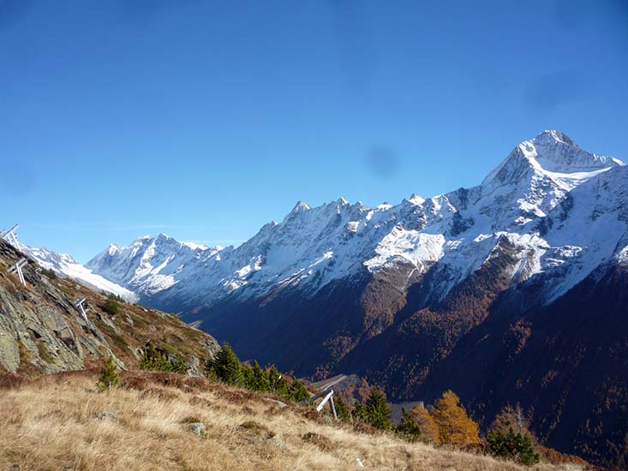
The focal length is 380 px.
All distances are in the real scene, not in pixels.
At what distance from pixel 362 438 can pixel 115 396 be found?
32.4 ft

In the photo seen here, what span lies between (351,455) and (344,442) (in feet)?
5.98

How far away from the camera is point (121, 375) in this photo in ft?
65.6

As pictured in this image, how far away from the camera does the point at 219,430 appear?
11453 millimetres

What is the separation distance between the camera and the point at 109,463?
7.53 meters

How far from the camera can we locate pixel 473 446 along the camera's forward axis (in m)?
19.9

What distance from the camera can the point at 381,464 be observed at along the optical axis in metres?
12.3

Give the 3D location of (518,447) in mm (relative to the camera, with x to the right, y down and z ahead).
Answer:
(11400, 11806, 21375)

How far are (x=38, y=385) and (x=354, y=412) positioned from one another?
155 feet

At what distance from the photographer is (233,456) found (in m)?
9.38

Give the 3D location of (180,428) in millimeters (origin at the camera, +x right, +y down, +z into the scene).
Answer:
(-3726, 5386, 10703)

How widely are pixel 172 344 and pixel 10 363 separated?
2041 inches

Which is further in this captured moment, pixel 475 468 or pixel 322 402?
pixel 322 402

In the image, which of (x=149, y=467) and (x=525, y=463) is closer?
(x=149, y=467)

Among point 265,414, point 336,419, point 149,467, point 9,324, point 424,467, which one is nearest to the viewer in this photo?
point 149,467

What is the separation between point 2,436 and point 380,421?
4513cm

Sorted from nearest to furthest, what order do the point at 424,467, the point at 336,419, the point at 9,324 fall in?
the point at 424,467
the point at 336,419
the point at 9,324

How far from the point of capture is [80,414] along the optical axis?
434 inches

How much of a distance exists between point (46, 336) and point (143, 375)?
1316 centimetres

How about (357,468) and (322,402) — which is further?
(322,402)

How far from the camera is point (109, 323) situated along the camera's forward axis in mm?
56344

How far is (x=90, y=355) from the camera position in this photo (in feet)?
114

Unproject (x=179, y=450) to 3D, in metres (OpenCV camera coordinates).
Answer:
(-3.14, 5.01, 8.97)
